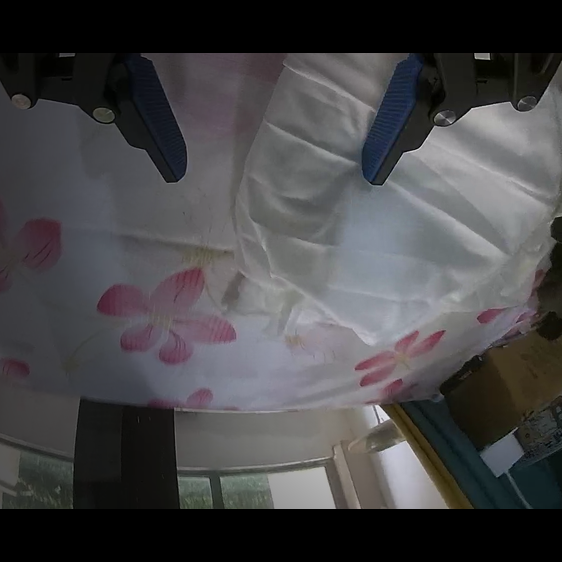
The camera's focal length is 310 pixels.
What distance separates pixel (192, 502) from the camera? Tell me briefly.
Roughly 51.5in from the viewpoint.
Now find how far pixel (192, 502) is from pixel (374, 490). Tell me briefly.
~41.4in
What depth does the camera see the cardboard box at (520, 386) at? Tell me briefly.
12.7in from the camera.
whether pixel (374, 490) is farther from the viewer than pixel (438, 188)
yes
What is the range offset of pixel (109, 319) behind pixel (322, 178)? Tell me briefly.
Around 2.5in, I think.
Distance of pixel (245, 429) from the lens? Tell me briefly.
The camera is 64.5in from pixel (245, 429).
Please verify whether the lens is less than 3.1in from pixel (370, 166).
no
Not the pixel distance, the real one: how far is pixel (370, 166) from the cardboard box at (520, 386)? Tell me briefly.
I'd say 16.8in.
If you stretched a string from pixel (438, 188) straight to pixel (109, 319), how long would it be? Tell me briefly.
Around 8.3in.
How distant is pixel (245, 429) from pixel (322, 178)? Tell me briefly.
approx 70.4in
